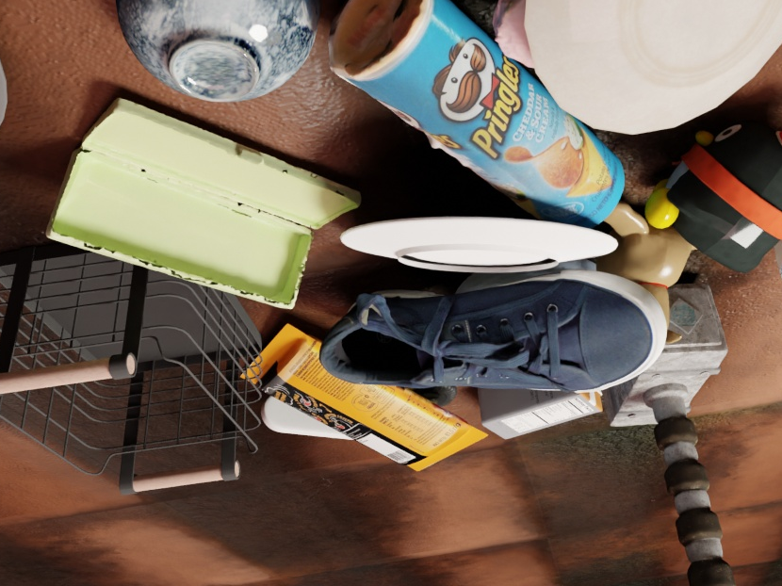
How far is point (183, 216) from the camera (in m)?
0.590
